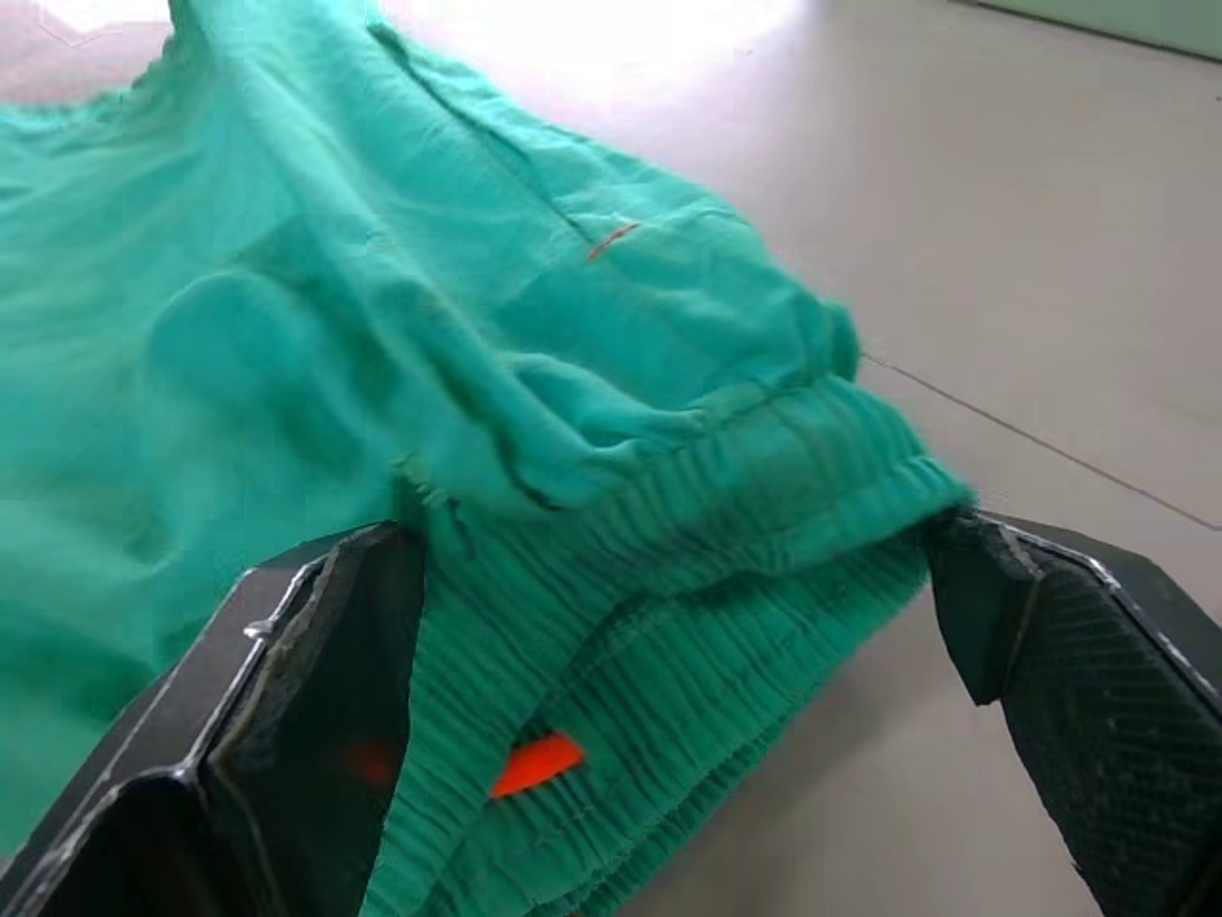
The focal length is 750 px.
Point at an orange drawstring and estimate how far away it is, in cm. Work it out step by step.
Pixel: (533, 765)
Edges: (498, 777), (578, 745)
Size in pixels = √((578 − 498)² + (777 − 745)²) = 86 px
Physical size ≈ 1.2 cm
Distance from the camera = focal length × physical size ÷ size in pixels = 750 × 1.2 ÷ 86 = 10.5 cm
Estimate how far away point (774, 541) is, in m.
0.100
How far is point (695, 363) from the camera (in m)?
0.113
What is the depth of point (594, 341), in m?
0.120
